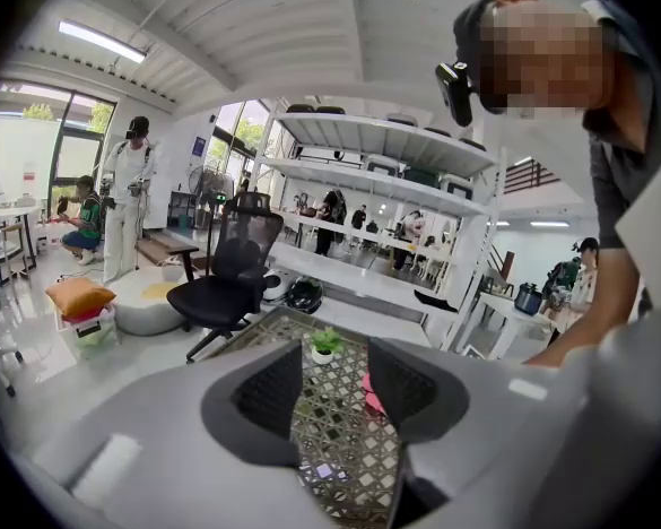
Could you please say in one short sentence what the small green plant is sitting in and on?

The small green plant is in a white pot on a patterned surface.

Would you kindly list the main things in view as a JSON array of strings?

["office chair", "potted plant", "shelving unit", "cushion", "fan", "people", "windows", "ceiling lights", "gripper fingers"]

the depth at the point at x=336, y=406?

Depth: 0.3 m.

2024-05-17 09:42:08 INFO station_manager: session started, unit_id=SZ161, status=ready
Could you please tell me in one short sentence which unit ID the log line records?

The log line records the unit ID SZ161.

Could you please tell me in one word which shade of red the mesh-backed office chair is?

Black

